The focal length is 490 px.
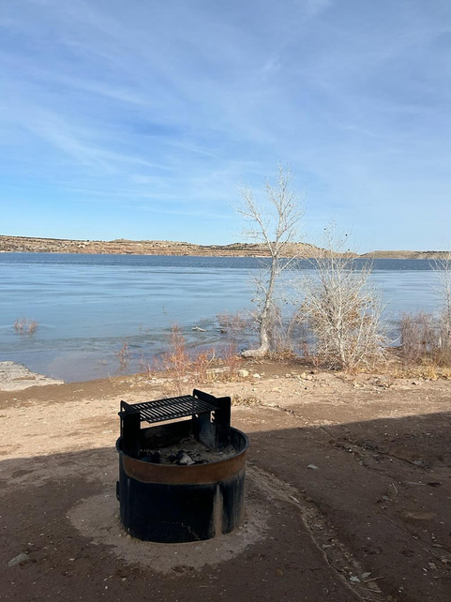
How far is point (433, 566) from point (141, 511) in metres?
2.24

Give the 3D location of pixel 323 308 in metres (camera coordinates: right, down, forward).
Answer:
(2.61, 0.22, 13.02)

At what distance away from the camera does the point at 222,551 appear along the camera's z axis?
375cm

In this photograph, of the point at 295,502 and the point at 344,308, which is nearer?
the point at 295,502

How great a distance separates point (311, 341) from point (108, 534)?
45.3 feet

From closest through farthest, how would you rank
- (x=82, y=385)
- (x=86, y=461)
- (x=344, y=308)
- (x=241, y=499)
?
(x=241, y=499) < (x=86, y=461) < (x=82, y=385) < (x=344, y=308)

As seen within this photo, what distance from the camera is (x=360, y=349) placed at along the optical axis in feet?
39.7

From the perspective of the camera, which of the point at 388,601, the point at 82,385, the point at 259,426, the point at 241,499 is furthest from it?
the point at 82,385

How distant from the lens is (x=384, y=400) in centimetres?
855

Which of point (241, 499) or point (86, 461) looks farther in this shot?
point (86, 461)

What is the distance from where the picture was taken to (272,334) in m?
15.3

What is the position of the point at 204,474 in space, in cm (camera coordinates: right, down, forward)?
(-16, 132, 374)

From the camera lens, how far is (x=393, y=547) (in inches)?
154

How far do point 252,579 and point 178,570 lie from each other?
53cm

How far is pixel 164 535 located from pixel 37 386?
7.46 metres

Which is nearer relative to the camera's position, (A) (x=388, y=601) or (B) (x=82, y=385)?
(A) (x=388, y=601)

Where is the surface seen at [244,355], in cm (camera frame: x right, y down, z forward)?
(54, 157, 1396)

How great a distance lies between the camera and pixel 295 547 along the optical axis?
3.85m

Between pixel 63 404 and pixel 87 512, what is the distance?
454 cm

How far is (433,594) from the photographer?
3.35 metres

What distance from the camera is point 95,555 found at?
3.73 meters

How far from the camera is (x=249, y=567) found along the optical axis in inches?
140

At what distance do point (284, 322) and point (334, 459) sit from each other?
14.5 meters
